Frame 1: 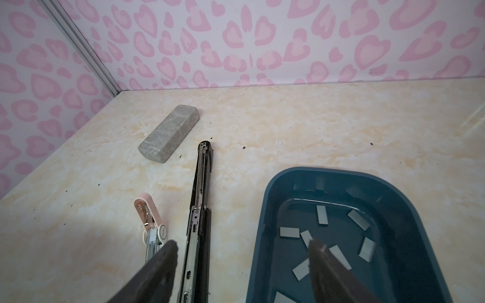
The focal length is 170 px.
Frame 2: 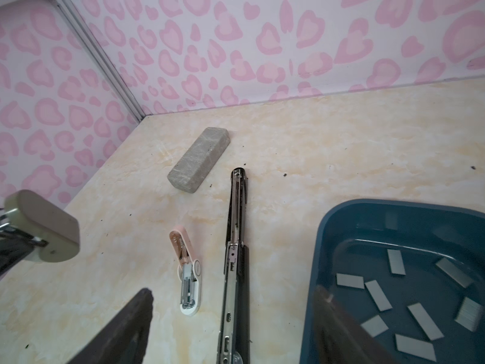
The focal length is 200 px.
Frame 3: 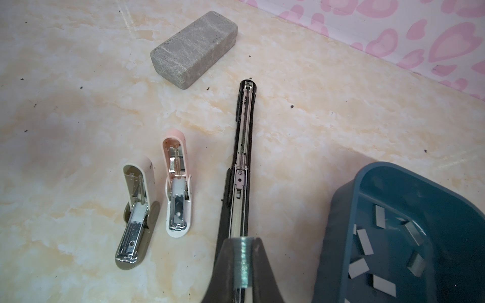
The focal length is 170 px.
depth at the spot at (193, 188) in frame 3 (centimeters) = 22
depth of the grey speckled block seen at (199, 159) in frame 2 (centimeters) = 42
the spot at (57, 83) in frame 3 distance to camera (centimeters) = 26
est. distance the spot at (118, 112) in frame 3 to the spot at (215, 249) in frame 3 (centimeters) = 23
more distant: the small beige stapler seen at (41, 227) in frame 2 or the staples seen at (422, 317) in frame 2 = staples
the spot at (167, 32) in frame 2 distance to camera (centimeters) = 53
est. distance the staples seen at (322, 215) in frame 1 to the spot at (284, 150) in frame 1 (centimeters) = 14
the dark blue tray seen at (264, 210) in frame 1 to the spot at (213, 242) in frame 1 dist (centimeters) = 11
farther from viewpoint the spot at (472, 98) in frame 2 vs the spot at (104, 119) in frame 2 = spot at (104, 119) in frame 2
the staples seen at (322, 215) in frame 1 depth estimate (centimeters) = 25
